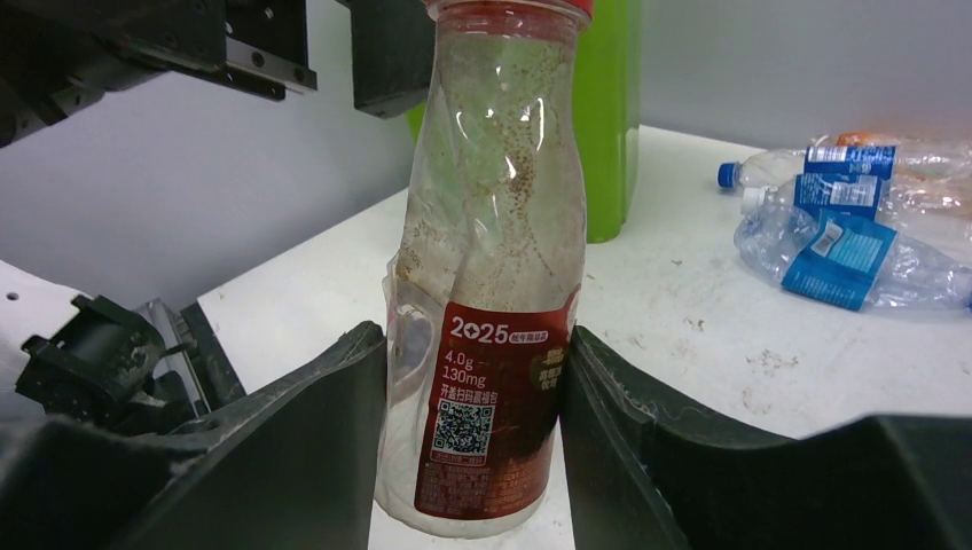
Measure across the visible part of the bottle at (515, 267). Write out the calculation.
Real size ~ 4.5 cm
Opposite edges: (398, 249), (581, 278)
Size in the image = sqrt((581 - 398)**2 + (278 - 249)**2) = 185 px
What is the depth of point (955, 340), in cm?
38.4
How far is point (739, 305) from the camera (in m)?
0.461
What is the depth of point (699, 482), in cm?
5.5
